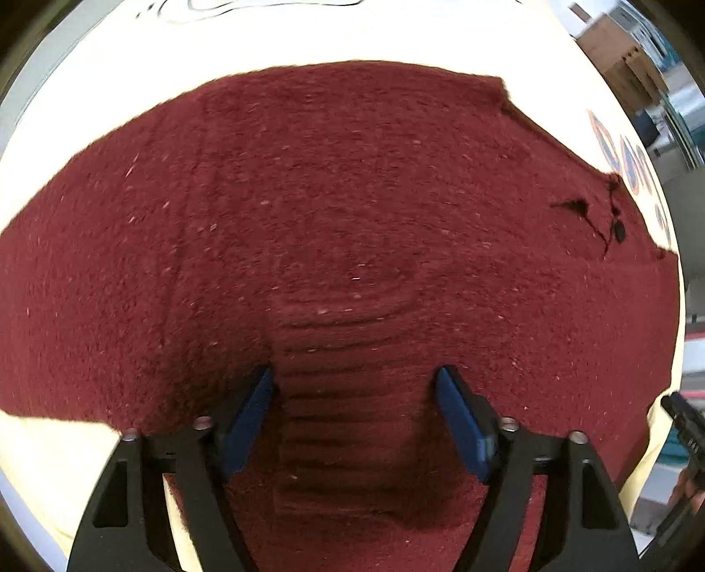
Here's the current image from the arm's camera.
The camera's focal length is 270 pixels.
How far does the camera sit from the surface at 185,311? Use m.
0.106 m
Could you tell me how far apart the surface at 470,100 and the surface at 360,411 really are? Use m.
0.192 m
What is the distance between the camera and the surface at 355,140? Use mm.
120 mm
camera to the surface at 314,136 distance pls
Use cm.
11.9 cm
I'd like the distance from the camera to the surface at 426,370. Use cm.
11.5 cm
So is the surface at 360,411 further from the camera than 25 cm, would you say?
no
